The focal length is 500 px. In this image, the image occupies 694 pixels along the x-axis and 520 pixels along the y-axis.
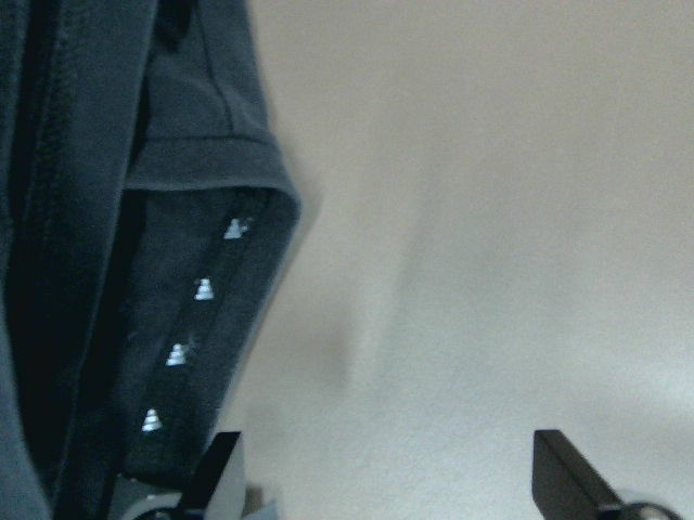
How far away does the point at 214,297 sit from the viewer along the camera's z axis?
18.9cm

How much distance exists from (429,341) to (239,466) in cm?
9.6

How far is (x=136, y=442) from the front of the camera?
0.18 metres

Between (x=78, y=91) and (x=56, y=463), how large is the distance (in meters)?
0.13

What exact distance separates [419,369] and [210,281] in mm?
90

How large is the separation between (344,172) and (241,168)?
0.04 metres

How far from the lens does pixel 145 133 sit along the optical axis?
0.580 feet

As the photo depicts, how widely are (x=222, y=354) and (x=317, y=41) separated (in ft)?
0.43

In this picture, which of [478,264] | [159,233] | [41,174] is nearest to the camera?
[41,174]

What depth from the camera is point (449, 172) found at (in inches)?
8.34

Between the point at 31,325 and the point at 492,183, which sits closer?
the point at 31,325

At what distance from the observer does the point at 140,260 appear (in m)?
0.19

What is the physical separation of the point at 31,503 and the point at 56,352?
0.05 meters

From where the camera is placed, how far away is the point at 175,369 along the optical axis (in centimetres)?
18.5

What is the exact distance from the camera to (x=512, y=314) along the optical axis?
0.21m

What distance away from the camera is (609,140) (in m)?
0.23

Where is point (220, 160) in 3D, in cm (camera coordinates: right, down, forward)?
(-4.5, -3.4, 17.5)

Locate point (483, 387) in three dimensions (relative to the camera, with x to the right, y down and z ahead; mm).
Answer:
(56, 54, 208)

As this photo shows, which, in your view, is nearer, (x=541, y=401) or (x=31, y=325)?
(x=31, y=325)

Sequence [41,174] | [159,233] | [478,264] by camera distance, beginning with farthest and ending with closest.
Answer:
[478,264]
[159,233]
[41,174]

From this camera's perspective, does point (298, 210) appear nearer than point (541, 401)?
Yes

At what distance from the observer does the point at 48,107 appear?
0.17 m

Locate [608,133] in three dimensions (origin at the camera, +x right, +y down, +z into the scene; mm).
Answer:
(119, -57, 229)
